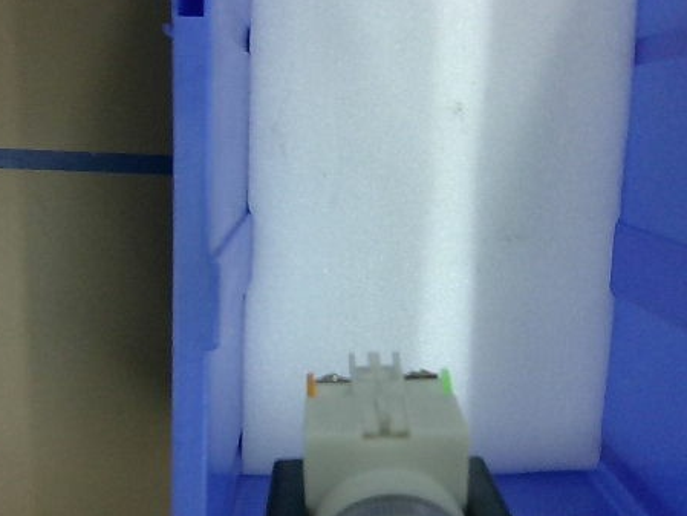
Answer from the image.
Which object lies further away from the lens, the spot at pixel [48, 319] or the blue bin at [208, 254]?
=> the spot at pixel [48, 319]
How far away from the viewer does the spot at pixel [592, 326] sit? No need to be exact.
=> roughly 37 cm
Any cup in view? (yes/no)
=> no
